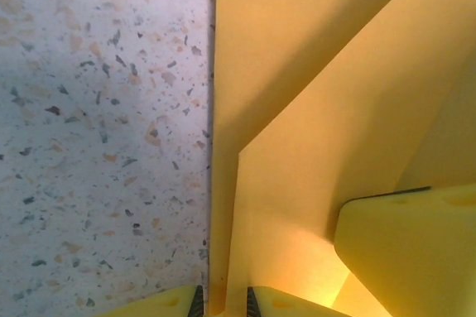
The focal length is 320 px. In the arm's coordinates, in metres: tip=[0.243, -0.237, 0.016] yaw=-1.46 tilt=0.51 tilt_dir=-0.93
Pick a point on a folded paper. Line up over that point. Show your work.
Folded paper: at (304, 150)
Where the gripper would land: (221, 296)
Error right in the image ≈ 0.022 m
Error up in the image ≈ 0.043 m
Image right, in the arm's axes = (cos(yaw), sin(yaw)) = (cos(-1.46), sin(-1.46)) = (0.111, -0.994)
Image up, in the arm's axes = (-sin(yaw), cos(yaw)) = (0.994, 0.111)
Move = error right · image right + error up · image up = 0.022 · (0.111, -0.994) + 0.043 · (0.994, 0.111) = (0.045, -0.017) m
Goal = tip + move = (0.243, -0.237) + (0.045, -0.017) = (0.288, -0.254) m
Length of the move = √(0.045² + (-0.017)²) = 0.048 m
Lined up to begin with (within 0.02 m)? 0.048 ≥ 0.02, so no
